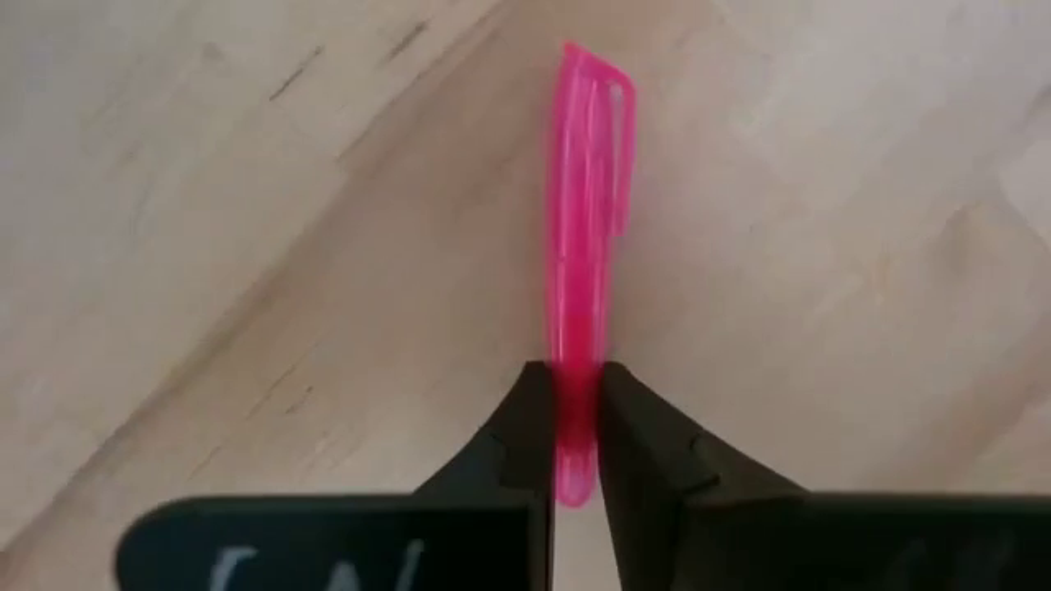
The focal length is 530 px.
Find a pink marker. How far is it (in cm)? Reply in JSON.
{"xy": [593, 138], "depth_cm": 9.3}
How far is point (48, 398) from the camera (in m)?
0.100
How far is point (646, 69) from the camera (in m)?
0.095
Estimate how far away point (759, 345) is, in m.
0.106
